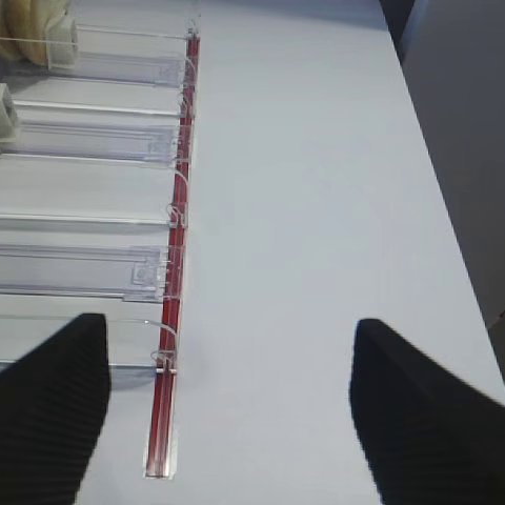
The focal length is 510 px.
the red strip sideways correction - 0.040 m left.
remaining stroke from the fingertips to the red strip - 0.205 m.
